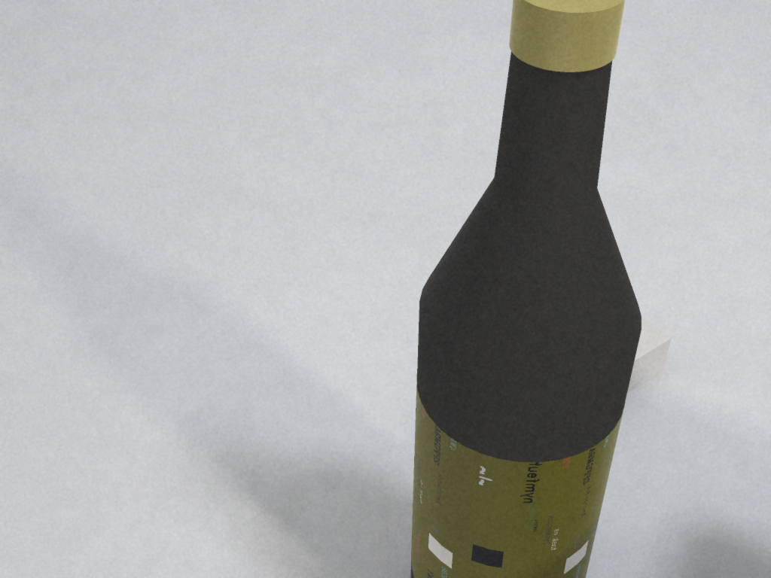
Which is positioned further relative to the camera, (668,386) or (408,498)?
(668,386)

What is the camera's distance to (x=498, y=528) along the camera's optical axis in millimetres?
364

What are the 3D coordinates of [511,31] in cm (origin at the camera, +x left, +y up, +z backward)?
(-3.5, 7.1, -27.7)

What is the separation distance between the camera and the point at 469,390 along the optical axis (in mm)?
327

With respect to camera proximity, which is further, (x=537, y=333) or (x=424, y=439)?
(x=424, y=439)

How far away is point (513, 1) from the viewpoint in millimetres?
272

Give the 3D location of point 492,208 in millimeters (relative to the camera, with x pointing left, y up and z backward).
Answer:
(-33, 25, -310)

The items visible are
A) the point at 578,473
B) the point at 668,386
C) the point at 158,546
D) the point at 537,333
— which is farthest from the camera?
the point at 668,386

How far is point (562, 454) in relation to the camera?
1.111ft

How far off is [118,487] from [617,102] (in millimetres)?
517

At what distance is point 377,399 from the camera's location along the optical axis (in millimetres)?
568

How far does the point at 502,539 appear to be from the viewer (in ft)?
1.208

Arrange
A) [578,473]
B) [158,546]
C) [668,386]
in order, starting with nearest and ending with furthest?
[578,473] < [158,546] < [668,386]

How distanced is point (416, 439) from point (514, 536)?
5.1cm

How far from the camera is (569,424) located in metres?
0.329

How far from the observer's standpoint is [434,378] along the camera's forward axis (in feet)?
1.118

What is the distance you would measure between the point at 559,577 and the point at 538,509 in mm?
50

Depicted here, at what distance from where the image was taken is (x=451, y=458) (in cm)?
35.4

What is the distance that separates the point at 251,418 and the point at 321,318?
0.294 feet

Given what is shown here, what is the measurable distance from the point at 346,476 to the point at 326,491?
0.55 inches

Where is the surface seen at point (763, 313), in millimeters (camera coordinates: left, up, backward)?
(-235, -15, -624)

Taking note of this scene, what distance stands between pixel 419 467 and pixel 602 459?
7.0cm

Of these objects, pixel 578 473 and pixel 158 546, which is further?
pixel 158 546
